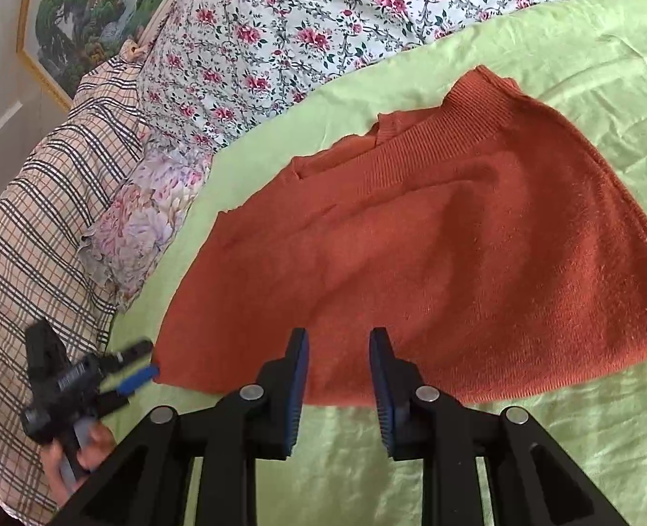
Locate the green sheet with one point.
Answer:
(608, 449)

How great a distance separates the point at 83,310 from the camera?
0.553 metres

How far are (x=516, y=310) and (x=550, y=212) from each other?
0.211 feet

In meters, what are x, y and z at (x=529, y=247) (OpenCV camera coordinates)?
(0.115, -0.008, 0.139)

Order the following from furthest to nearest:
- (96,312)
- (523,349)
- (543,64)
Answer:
(96,312)
(543,64)
(523,349)

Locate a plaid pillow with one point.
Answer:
[32, 240]

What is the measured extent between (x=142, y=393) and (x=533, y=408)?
0.473 metres

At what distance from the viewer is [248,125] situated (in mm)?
607

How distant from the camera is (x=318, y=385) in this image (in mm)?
195

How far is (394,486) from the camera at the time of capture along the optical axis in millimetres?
125

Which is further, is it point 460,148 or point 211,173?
point 211,173

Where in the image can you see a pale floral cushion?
[140,225]

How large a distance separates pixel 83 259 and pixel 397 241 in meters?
0.783

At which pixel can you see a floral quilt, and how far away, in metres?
(316, 19), 0.369 metres

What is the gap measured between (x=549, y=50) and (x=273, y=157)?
1.490 ft

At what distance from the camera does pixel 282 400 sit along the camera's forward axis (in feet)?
0.267

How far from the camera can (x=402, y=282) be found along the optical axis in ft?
0.639

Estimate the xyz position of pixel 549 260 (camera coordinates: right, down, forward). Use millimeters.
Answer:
(116, -1, 123)

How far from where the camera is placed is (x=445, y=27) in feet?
1.040

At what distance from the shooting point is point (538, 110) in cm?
16.7

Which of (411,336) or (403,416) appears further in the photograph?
(411,336)
